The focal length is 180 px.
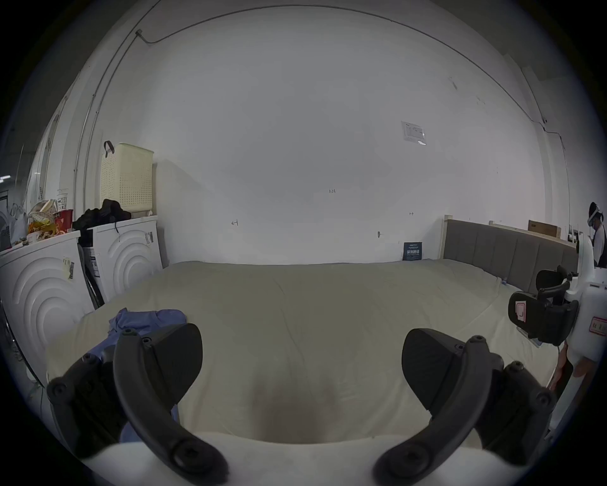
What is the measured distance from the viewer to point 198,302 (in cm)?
59.5

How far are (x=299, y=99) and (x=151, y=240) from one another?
4.574ft

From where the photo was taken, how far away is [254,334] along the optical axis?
454mm

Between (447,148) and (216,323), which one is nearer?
(216,323)

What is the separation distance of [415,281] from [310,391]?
0.738 m

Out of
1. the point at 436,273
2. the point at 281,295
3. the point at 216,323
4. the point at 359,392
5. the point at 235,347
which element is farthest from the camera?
the point at 436,273

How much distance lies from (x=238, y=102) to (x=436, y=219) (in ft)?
5.650

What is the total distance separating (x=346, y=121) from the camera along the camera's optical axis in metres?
1.016

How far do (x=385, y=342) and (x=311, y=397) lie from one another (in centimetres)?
25.1

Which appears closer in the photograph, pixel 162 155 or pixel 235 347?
pixel 235 347

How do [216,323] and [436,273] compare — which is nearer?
[216,323]

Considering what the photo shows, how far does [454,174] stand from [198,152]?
2.028 meters

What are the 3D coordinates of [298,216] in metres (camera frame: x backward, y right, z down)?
(-1.135, -0.035, -0.172)

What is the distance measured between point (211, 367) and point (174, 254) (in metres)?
1.169

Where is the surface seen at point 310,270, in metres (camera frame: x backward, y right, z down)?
(-0.995, 0.035, 0.150)

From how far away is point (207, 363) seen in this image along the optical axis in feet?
1.061

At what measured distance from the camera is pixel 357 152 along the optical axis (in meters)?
1.063

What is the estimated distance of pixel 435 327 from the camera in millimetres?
426

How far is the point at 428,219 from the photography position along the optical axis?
115.8cm

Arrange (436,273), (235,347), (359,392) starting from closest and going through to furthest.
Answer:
(359,392) → (235,347) → (436,273)

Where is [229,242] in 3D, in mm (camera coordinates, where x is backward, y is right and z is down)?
(-1153, -503, -12)

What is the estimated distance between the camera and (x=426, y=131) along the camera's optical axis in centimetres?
102.3

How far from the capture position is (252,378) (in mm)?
305
